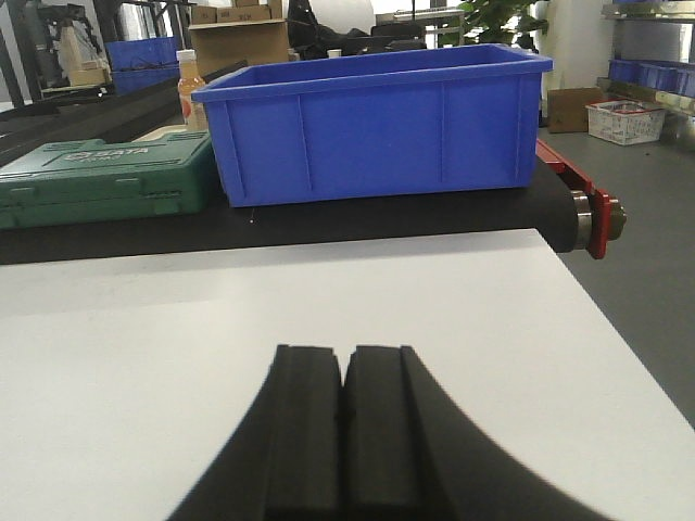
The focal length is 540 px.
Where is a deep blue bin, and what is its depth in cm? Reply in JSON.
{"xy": [438, 119], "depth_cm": 71.5}
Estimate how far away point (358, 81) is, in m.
0.696
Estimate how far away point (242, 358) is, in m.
0.510
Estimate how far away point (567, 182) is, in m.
0.814
